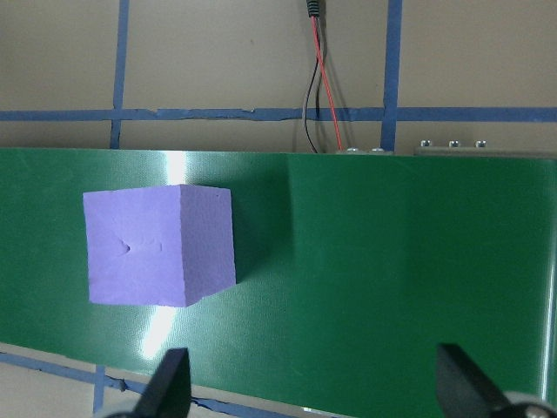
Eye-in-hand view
Measured in 3D, the distance from the surface at (432, 380) to the surface at (346, 135) is 0.175 m.
Measured in 3D, the distance from the surface at (522, 178) to the surface at (287, 40) is 0.201 m.
Measured in 3D, the distance from the surface at (124, 210) to the surface at (6, 338) is 0.186 m.
In this image, the depth of the surface at (6, 338) is roughly 0.303 m.
The range from the camera to the surface at (287, 40) is 0.319 m.
The depth of the surface at (124, 210) is 0.208 m.
Looking at the surface at (432, 380) and the surface at (346, 135), the camera sits closer to the surface at (432, 380).
The scene depth at the surface at (55, 259) is 0.297 m.
